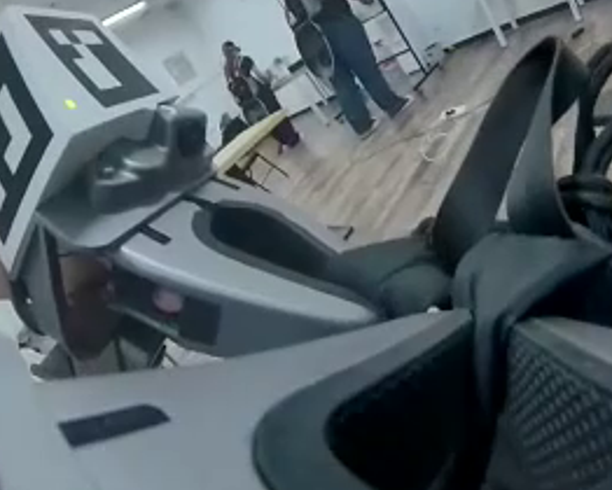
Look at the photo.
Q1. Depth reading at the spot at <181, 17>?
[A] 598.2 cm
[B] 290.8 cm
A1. A

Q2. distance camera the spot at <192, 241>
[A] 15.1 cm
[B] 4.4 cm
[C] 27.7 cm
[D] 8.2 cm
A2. A

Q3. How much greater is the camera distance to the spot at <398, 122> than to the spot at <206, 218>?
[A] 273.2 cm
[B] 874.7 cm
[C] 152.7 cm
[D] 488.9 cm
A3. A

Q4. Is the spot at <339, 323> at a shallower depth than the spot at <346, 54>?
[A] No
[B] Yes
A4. B

